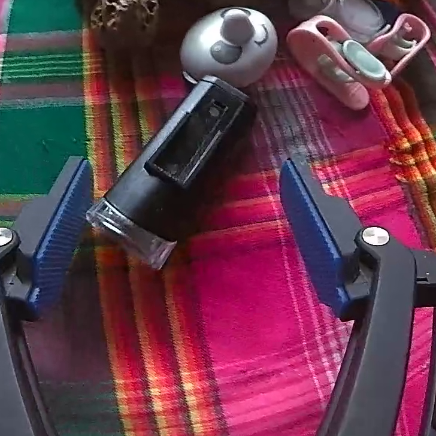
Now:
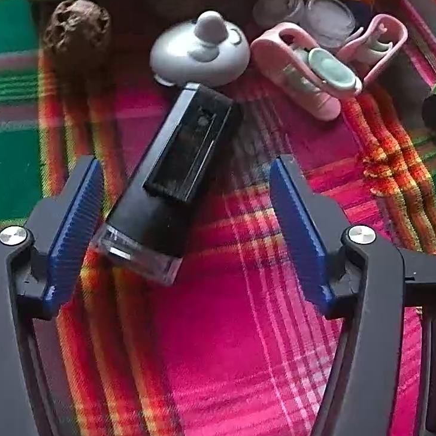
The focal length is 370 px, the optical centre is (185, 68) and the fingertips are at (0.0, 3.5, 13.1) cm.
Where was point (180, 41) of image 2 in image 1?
[209, 34]
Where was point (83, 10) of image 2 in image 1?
out of view
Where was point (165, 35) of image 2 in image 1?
[195, 27]
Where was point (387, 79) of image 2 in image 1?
[409, 75]
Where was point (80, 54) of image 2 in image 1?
[130, 33]
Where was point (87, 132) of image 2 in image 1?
[133, 110]
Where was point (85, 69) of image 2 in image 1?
[135, 48]
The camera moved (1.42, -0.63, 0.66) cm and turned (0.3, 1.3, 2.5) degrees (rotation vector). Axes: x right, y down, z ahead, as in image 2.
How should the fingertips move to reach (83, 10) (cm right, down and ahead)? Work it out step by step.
Match in image 1: out of view, so can't triangulate
Estimated depth ≈ 13.8 cm
Right of the camera ≈ -4.0 cm
Down from the camera ≈ -2.2 cm
Offset = (right, down, depth) - fingertips = (-4.0, -2.2, 13.8) - (0.0, 3.5, 13.1) = (-4.0, -5.7, 0.7) cm
If I closed now, would that point be between the fingertips? no
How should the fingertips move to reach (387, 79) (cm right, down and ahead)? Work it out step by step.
Match in image 1: (409, 75)
Lens distortion: too large to triangulate
Estimated depth ≈ 17.1 cm
Right of the camera ≈ 10.4 cm
Down from the camera ≈ 0.6 cm
Offset = (right, down, depth) - fingertips = (10.4, 0.6, 17.1) - (0.0, 3.5, 13.1) = (10.4, -2.9, 4.0) cm
If I closed now, would that point be between the fingertips? no
